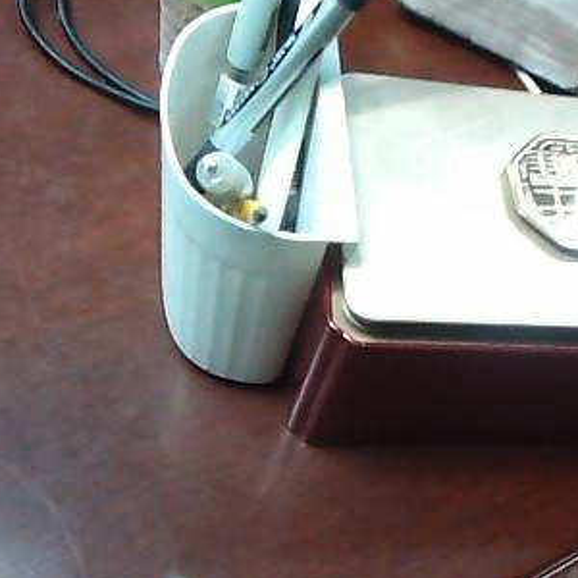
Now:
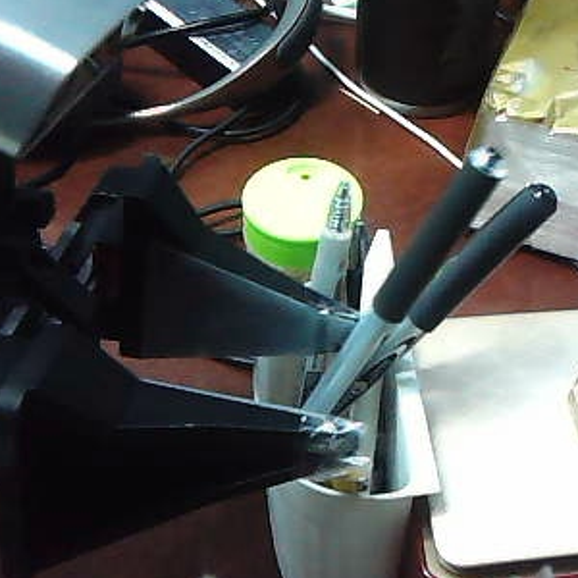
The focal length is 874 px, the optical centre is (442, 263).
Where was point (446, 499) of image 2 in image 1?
[362, 252]
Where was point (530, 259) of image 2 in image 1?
[467, 55]
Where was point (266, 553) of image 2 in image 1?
[151, 302]
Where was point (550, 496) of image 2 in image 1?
[469, 265]
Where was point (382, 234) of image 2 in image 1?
out of view
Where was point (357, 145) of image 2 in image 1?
out of view
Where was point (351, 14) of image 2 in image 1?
out of view
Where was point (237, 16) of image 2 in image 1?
out of view
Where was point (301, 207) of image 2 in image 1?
out of view
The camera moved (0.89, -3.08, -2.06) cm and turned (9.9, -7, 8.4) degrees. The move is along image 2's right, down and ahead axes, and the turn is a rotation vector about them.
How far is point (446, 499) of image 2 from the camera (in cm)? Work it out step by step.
Match in image 1: (362, 252)
Lens distortion: small
Corrected for the turn = (362, 252) rotated by (-9.9, 7, -8.4) degrees = (479, 408)
Disparity in y = 408 − 499 = -91 px
Pixels from centre = 408 − 263 = 145 px
Depth = (focal length × move down − pixels from centre × move ahead) / disparity = (874 × (-3.08) − 145 × (-2.06)) / (-91) = (-2691.92 − (-298.7)) / (-91) = -2393.22 / (-91) = 26.3 cm
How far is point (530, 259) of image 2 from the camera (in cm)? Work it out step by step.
Match in image 1: (467, 55)
Lens distortion: small
Corrected for the turn = (467, 55) rotated by (-9.9, 7, -8.4) degrees = (553, 199)
Disparity in y = 199 − 259 = -60 px
Pixels from centre = 199 − 263 = -64 px
Depth = (focal length × move down − pixels from centre × move ahead) / disparity = (874 × (-3.08) − (-64) × (-2.06)) / (-60) = (-2691.92 − 131.84) / (-60) = -2823.76 / (-60) = 47.1 cm
